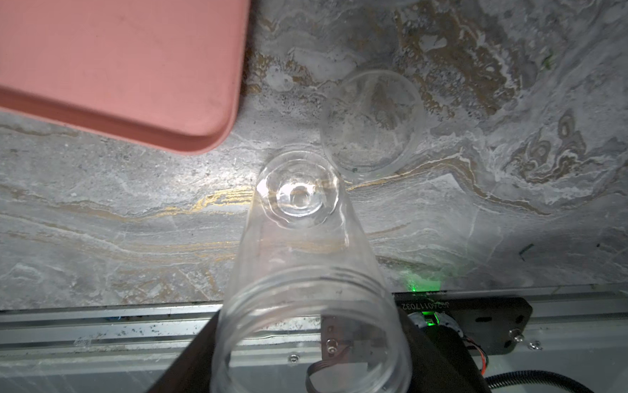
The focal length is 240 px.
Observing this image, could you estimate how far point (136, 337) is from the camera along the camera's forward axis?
246 millimetres

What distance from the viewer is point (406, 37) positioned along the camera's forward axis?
0.136m

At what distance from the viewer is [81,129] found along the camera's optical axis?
154mm

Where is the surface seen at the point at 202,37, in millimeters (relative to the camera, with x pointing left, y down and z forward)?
(63, -84, 130)

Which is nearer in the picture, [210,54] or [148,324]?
[210,54]

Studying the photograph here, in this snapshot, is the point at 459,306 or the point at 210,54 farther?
the point at 459,306

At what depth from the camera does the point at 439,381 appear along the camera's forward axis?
2.54 inches

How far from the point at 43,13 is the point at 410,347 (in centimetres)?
22.9

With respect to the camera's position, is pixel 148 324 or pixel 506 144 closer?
pixel 506 144

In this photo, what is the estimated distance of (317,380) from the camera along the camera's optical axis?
0.094 meters

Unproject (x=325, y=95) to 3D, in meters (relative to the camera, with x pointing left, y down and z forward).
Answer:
(-0.007, -0.060, 0.148)

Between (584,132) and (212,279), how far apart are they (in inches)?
11.87

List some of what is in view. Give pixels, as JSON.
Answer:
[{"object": "emptied jar", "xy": [304, 260]}]

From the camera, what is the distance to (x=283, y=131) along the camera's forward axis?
0.518ft

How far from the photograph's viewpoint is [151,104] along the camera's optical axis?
14.5 centimetres

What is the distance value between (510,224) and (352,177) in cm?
13.7

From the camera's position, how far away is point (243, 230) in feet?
0.629

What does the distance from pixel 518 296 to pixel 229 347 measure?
0.278 metres
